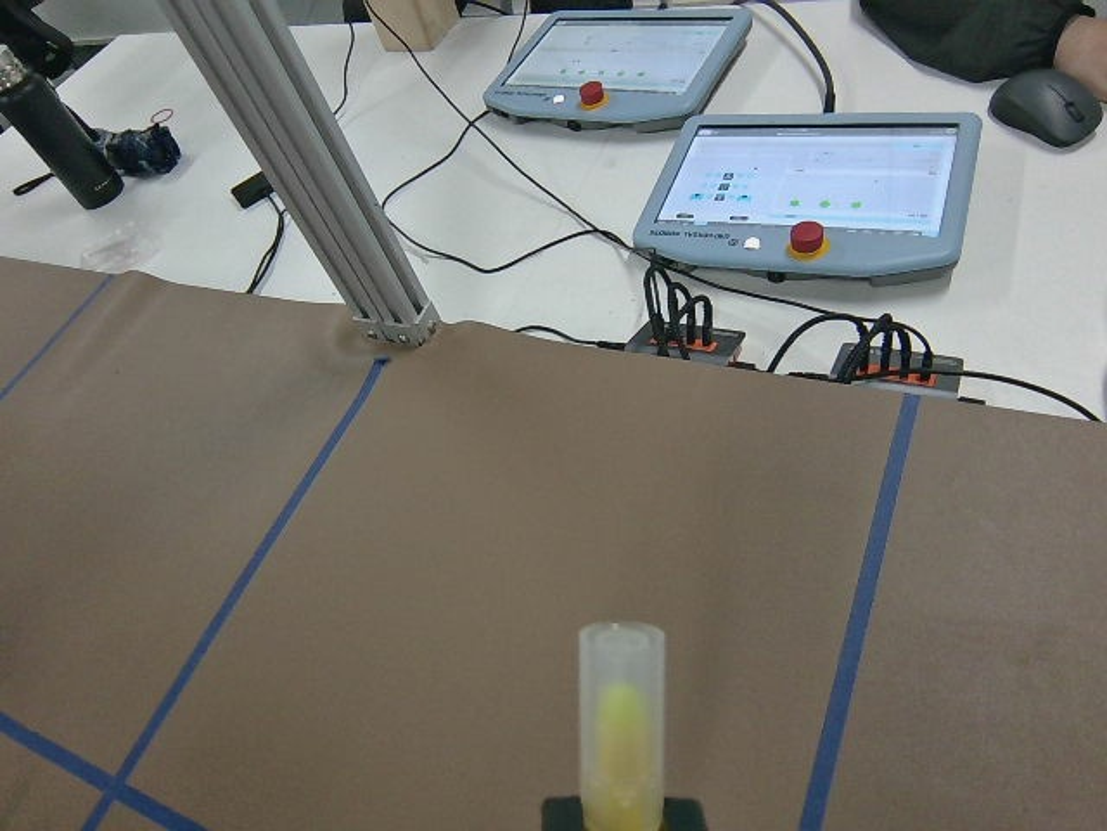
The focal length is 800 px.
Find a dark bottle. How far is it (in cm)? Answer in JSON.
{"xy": [31, 104], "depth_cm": 106.0}
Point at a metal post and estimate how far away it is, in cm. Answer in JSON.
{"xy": [239, 42], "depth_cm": 46.8}
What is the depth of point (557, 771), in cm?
43.6
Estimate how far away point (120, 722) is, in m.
0.52
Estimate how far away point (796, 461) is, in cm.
51.3
